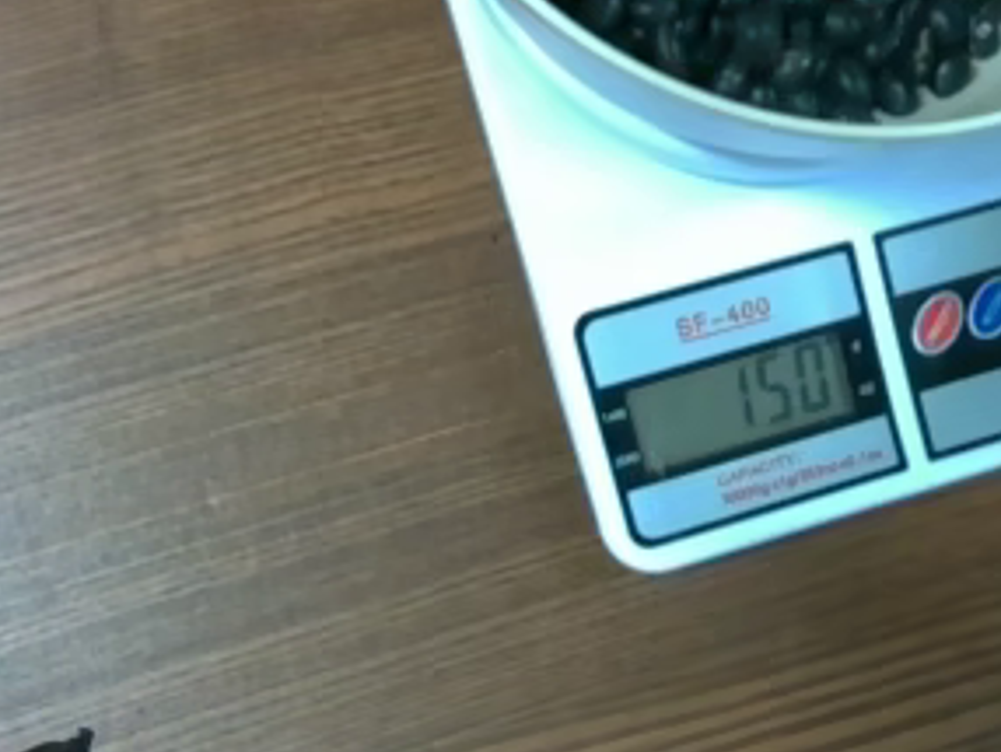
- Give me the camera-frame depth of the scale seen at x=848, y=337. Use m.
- 0.265 m
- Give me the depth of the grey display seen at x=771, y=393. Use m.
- 0.263 m
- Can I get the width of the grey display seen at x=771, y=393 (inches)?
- 0.8 in
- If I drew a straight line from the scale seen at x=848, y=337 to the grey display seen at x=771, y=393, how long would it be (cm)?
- 2.2 cm
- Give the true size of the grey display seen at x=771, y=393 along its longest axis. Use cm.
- 5.1 cm
